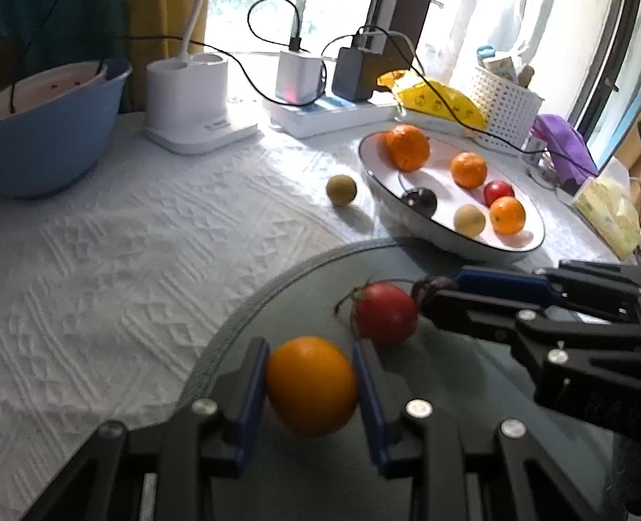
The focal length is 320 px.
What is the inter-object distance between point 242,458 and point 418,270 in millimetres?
162

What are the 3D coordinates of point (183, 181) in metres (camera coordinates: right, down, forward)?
(-0.104, -0.061, 0.221)

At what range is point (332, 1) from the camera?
4.653 ft

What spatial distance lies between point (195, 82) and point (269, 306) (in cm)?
22.4

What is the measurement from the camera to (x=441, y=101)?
0.366 m

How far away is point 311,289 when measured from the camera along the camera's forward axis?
17.3 cm

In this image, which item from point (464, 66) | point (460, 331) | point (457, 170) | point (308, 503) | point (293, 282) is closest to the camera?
point (308, 503)

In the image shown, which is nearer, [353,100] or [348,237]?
[348,237]

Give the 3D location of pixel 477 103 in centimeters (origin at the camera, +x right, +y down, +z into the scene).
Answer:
(24.1, -24.1, 40.0)

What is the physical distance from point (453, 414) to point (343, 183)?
167mm

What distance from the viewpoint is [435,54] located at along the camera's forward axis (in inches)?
67.52

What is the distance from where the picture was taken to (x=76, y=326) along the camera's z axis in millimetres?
123

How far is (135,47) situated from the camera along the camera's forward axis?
23.7 centimetres

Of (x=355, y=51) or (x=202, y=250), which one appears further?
(x=355, y=51)

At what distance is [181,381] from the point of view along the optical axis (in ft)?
0.402

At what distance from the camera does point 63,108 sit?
13.2cm

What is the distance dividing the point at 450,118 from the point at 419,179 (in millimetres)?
186

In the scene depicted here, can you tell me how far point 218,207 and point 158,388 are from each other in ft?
0.420

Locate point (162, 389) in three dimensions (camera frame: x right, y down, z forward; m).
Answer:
(-0.068, 0.056, 0.118)

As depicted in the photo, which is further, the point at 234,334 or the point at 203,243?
the point at 203,243

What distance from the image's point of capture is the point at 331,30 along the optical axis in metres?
1.582

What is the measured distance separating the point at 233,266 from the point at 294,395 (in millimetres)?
98

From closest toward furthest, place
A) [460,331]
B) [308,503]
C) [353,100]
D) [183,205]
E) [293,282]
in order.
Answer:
[308,503]
[460,331]
[293,282]
[183,205]
[353,100]
